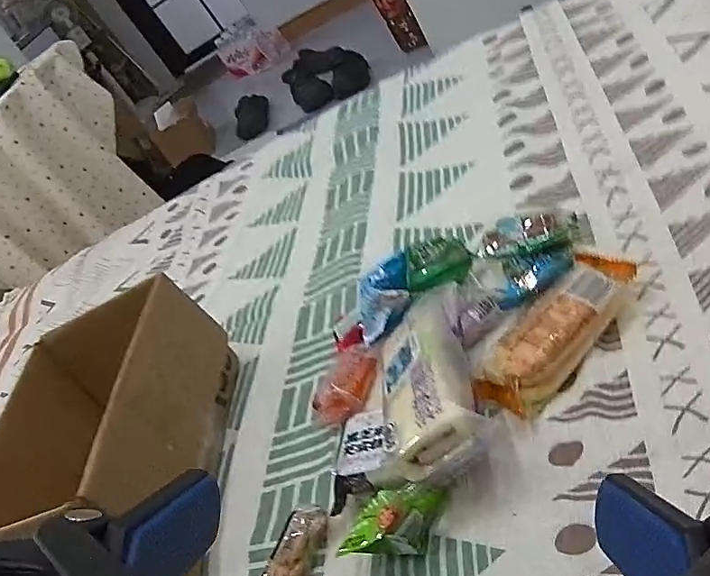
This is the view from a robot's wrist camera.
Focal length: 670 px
Between the surface at 96,333 and the surface at 299,564, the greater distance from the camera belongs to the surface at 96,333.
Seen from the camera, the surface at 204,27 lies at a depth of 327 centimeters.
The surface at 132,364 lies at roughly 38 centimeters from the camera.
The distance from the camera to the surface at 394,120 comes out to 65 centimeters.
